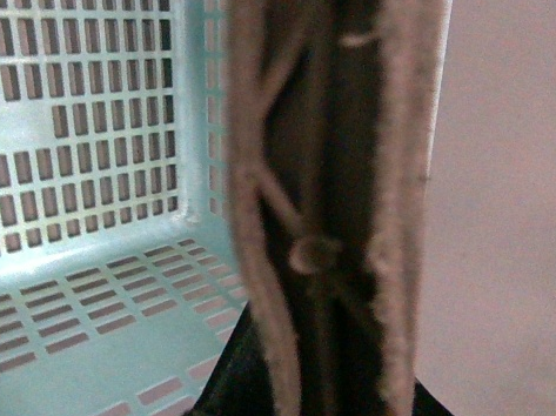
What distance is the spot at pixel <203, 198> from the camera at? 37.6 cm
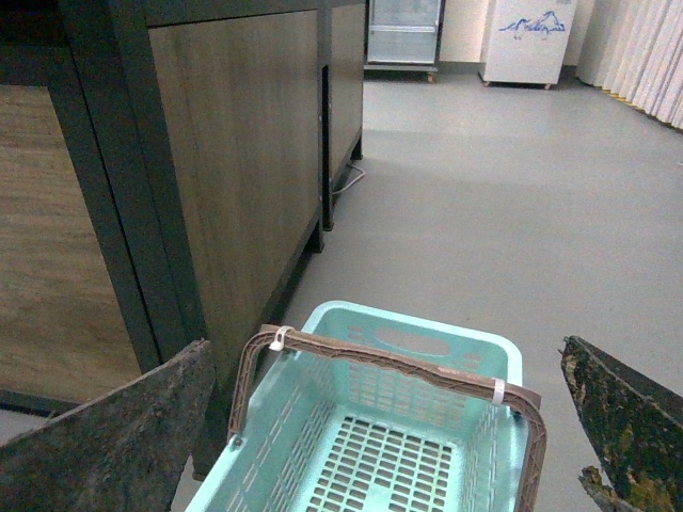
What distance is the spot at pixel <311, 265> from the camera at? 106.5 cm
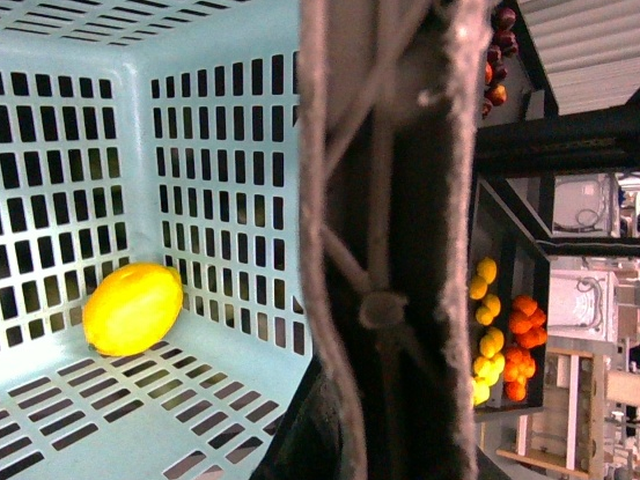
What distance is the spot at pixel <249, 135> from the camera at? 27.1 cm
